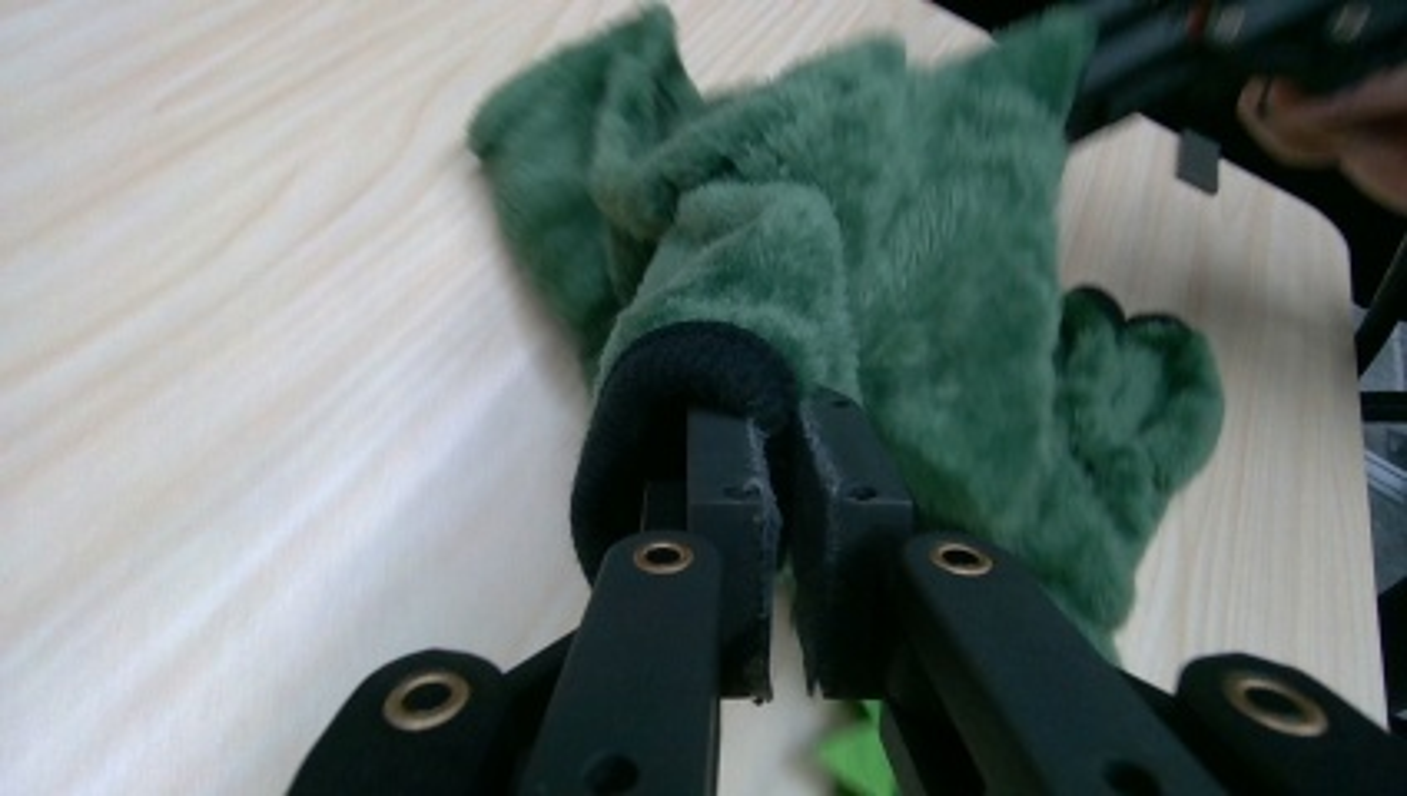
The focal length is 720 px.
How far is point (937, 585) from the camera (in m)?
0.067
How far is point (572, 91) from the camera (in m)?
0.227
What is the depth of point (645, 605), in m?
0.064
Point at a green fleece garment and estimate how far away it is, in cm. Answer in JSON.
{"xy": [814, 207], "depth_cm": 11.9}
